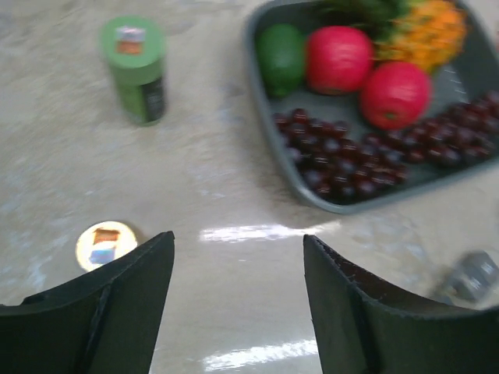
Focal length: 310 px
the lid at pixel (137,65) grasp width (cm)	5
